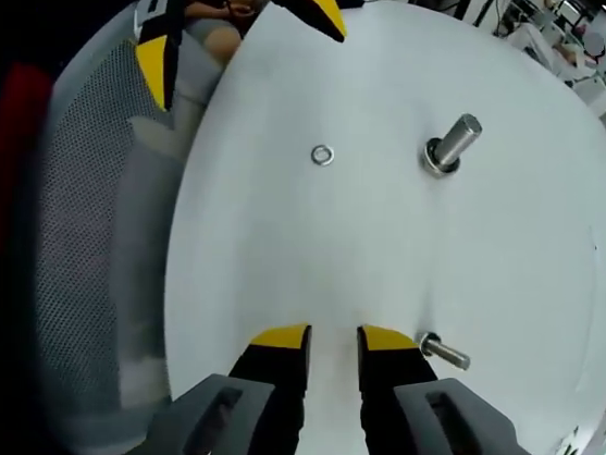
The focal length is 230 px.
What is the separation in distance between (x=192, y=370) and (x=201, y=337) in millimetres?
37

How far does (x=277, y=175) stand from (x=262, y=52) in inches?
7.41

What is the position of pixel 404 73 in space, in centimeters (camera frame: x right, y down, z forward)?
(11.4, -18.2, 20.7)

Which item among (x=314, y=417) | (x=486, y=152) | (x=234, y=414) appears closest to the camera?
(x=234, y=414)

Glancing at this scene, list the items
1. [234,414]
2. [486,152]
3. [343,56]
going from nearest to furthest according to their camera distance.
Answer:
[234,414]
[486,152]
[343,56]

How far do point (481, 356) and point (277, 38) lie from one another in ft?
1.44

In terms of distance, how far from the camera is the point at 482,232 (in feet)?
0.54

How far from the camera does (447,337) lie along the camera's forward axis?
0.15m

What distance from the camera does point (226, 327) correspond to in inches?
6.52

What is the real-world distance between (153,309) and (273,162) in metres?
0.21

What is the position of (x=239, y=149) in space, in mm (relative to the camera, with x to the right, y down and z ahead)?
(-59, -71, 198)

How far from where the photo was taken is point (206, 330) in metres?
0.17

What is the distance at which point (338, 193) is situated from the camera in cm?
18.1

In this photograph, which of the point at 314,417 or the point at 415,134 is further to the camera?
the point at 415,134

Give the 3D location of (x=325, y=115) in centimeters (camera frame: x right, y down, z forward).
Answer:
(2.0, -10.5, 19.9)

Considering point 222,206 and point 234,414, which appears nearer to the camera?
point 234,414

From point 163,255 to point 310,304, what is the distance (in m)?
0.17

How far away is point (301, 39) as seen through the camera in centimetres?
23.3

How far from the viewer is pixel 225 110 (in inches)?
8.31

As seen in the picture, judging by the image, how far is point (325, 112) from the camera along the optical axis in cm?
20.0

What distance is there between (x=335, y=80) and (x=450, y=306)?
0.809 feet

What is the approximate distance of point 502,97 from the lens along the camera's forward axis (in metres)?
0.20

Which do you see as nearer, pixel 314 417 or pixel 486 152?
pixel 314 417
